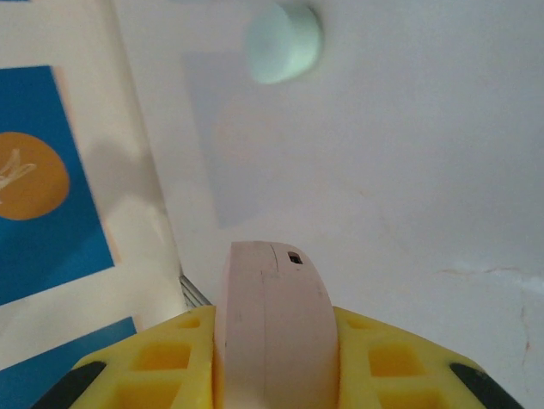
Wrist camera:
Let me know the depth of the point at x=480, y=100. approx. 5.2 inches
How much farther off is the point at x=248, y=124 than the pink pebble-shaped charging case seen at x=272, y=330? approx. 9.0 inches
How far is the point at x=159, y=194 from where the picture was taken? approx. 30.0 inches
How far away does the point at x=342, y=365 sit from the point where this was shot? approx. 2.8 inches
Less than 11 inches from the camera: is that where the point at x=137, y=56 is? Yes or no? no
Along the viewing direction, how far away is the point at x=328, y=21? approx. 7.4 inches
